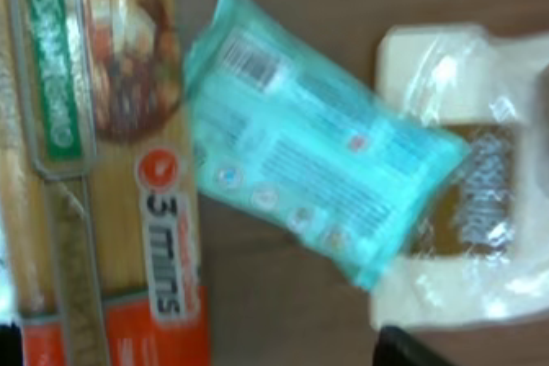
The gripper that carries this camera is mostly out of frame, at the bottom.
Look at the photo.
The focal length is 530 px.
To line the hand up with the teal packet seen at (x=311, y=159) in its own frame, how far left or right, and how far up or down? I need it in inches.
Move the gripper 2.0 inches to the right and 1.0 inches down.
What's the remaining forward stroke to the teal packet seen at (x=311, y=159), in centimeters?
About 14.1 centimeters along the axis.
